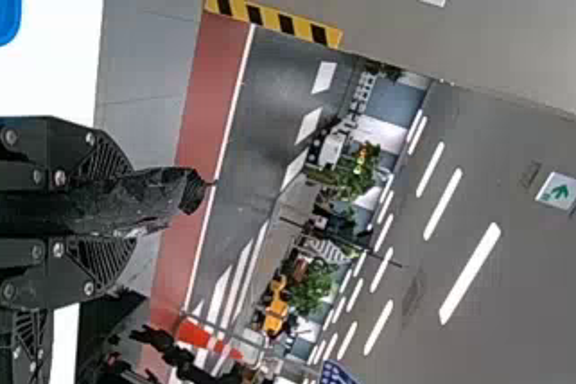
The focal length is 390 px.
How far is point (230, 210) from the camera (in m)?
4.102
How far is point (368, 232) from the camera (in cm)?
831.2
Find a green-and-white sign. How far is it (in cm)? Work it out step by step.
Pixel: (558, 194)
Edge pixels: (555, 207), (565, 176)
Apparent span = √((565 − 555)² + (207 − 176)²) = 33 px
Physical span ≈ 22.3 cm
Depth = focal length × physical span ÷ apparent span = 390 × 22.3 ÷ 33 = 263.5 cm
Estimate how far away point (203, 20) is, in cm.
251.8
